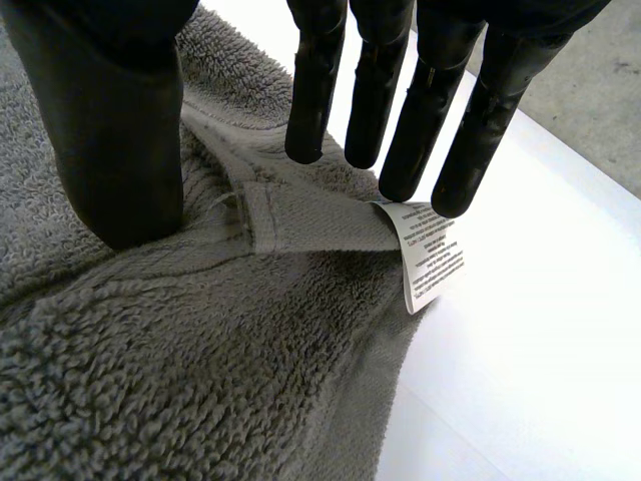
Query: From the camera, how far is point x=551, y=232? Answer in cm.
Result: 37.5 centimetres
Query: Distance of point x=639, y=177 relative to point x=555, y=137? Answer in cm.
Result: 12.6 centimetres
Query: How far is point x=531, y=155 from me, looking through this camera? Answer in cm.
Result: 46.1 centimetres
Query: How far is point x=476, y=303 from me, looking through this camera? Answer in cm.
Result: 27.8 centimetres
